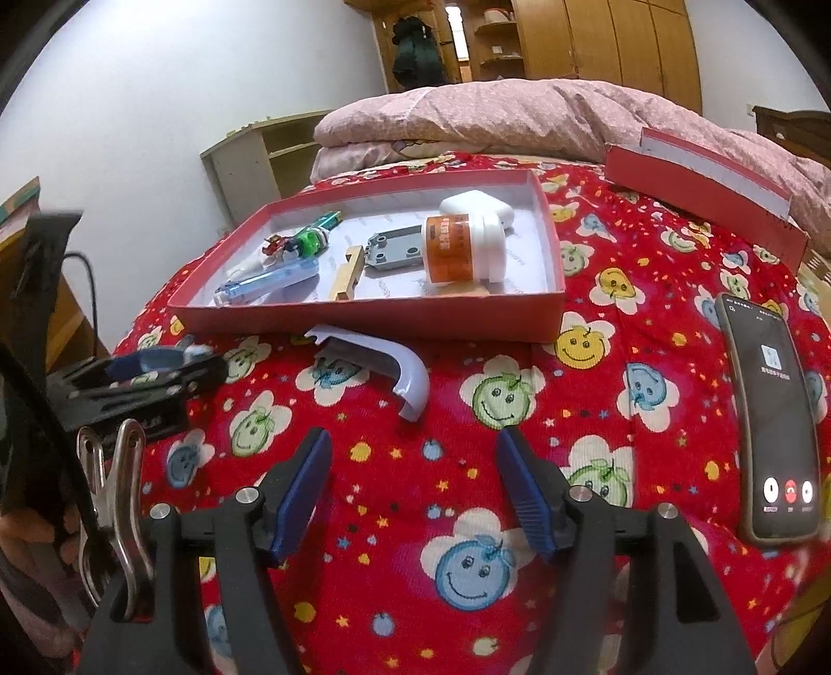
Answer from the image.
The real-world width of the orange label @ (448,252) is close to 23 mm.
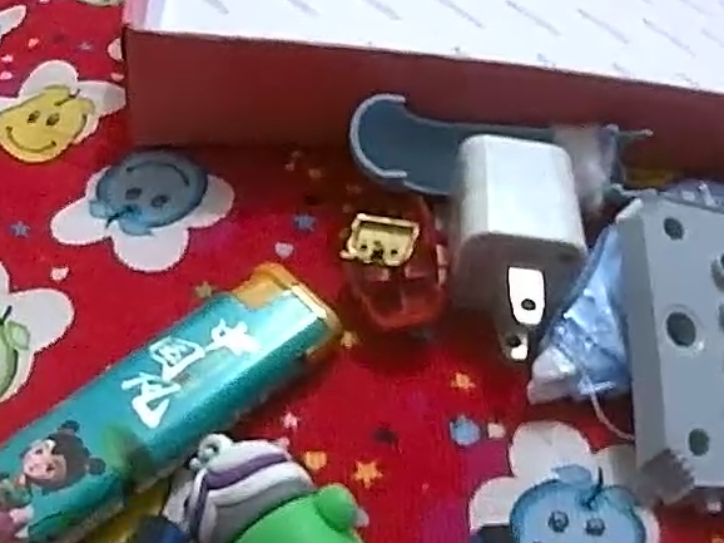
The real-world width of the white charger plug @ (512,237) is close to 27 mm.
